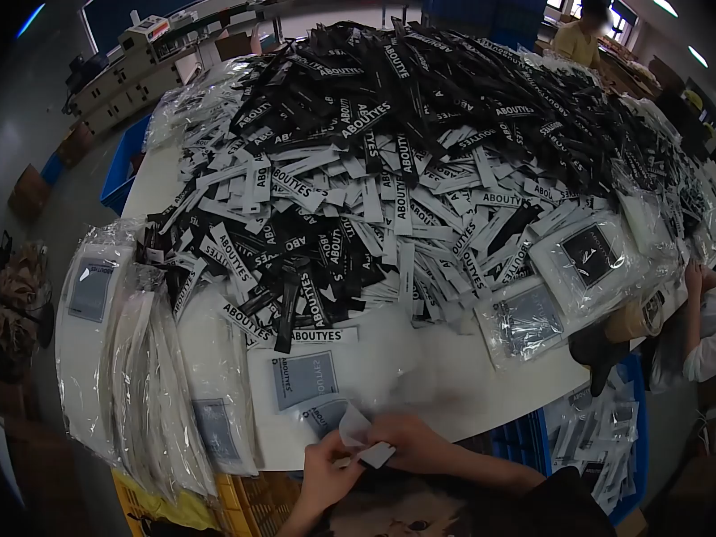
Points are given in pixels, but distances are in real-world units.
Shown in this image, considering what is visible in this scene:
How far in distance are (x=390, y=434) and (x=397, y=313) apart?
185 millimetres

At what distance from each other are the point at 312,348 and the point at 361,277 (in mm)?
131

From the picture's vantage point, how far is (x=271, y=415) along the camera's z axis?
1.140 feet

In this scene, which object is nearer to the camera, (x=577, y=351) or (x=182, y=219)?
(x=577, y=351)

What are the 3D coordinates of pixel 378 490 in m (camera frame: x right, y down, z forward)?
(0.023, 0.302, 0.282)

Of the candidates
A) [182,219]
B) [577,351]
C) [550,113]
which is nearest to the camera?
[550,113]

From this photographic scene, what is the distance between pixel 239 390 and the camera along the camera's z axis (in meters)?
0.349

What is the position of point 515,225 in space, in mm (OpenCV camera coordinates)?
(260, -72, 396)

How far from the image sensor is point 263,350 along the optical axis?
402mm

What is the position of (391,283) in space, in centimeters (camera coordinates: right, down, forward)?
(5.4, 2.4, 44.6)

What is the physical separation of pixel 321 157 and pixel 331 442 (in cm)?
35.9

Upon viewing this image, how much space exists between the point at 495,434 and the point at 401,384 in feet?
1.796

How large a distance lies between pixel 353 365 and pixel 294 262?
0.590ft

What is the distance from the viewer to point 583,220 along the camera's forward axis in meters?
0.335

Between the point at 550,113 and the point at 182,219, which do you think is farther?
the point at 182,219

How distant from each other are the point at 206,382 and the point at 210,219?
26.5 centimetres

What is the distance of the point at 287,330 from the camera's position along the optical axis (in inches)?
15.71

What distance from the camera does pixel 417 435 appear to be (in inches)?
10.12

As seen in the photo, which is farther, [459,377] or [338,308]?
[338,308]

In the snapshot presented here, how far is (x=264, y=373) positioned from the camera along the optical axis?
0.382 meters

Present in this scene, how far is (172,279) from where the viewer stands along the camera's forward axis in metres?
0.415

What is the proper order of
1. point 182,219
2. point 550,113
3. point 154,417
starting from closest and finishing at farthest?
1. point 154,417
2. point 550,113
3. point 182,219

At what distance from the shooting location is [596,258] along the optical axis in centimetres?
30.1
